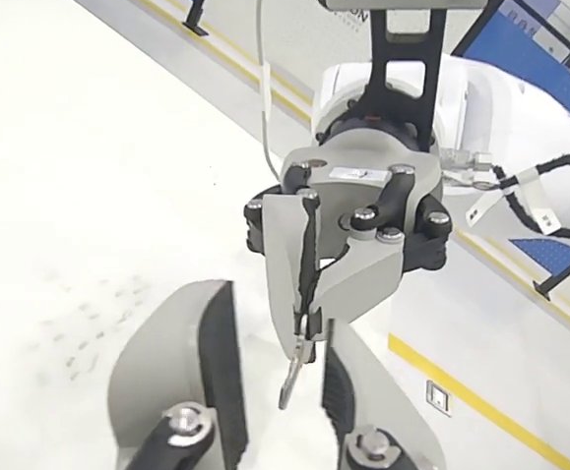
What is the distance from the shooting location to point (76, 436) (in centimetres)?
24.8

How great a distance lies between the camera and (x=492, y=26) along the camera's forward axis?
289.4cm

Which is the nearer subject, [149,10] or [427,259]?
[427,259]

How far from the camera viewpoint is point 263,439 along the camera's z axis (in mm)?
321

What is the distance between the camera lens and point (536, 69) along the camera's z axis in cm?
289.7

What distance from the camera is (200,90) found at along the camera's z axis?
2.768 meters

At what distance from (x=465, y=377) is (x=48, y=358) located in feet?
6.587

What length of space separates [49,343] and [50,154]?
0.201 m

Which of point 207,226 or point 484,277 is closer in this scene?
point 207,226

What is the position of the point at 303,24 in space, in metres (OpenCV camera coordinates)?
(0.117, -1.294, 3.205)

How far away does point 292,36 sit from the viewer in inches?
128.49

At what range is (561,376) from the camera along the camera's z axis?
259.6 centimetres

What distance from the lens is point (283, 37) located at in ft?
10.788

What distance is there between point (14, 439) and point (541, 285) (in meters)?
3.665

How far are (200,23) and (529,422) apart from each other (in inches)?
122.43

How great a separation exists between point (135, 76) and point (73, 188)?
0.275m

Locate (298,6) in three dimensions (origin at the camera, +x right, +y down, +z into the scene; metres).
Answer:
(0.085, -1.382, 3.170)

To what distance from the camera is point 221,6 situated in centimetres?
331.4

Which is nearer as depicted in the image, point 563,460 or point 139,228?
point 139,228

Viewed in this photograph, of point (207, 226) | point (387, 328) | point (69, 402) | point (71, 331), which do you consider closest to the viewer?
point (69, 402)

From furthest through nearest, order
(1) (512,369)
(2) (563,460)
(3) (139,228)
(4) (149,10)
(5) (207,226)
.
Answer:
1. (4) (149,10)
2. (1) (512,369)
3. (2) (563,460)
4. (5) (207,226)
5. (3) (139,228)

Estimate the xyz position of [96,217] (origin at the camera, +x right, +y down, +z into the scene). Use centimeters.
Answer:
(-15.3, -1.4, 39.2)

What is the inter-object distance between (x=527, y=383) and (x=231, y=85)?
2.429 meters
